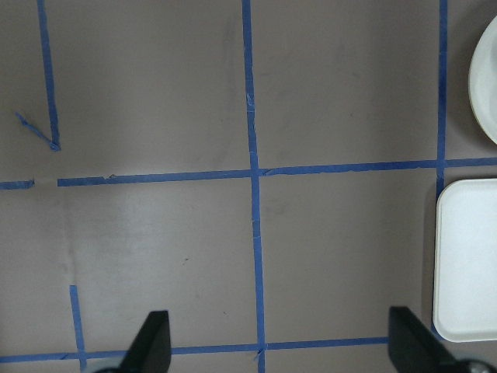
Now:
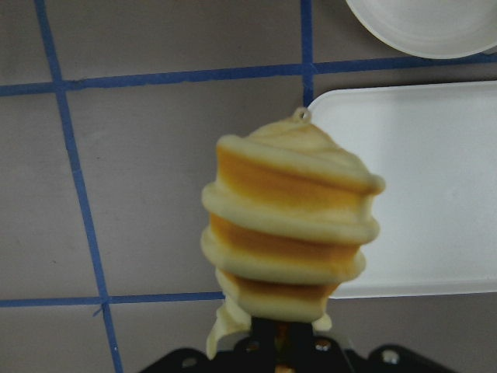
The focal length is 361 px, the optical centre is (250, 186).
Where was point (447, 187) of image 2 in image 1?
out of view
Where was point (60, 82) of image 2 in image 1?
[256, 170]
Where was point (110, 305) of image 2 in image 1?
[266, 351]
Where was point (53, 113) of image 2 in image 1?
[247, 192]
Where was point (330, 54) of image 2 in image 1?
[457, 154]
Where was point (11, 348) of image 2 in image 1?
out of view
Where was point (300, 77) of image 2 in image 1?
[435, 169]
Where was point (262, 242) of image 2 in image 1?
out of view
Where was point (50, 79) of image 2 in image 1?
[248, 167]
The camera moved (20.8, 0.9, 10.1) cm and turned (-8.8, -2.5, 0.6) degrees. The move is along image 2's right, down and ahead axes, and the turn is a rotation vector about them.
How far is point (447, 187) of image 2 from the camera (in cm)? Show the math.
Match in image 1: out of view, so can't triangulate
Estimated depth: about 36.6 cm
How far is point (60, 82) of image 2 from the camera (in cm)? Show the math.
Match in image 1: (256, 170)
Lens distortion: small
Corrected for the turn = (256, 170) rotated by (8.8, 2.5, -0.6) degrees = (272, 113)
Shift in x = 272 - 60 = 212 px
Pixels from centre = 272 - 250 = 22 px
Depth = (focal length * move right - pixels from centre * move ahead) / shift = (361 * 20.8 - 22 * 10.1) / 212 = (7508.8 - 222.2) / 212 = 7286.6 / 212 = 34.4 cm
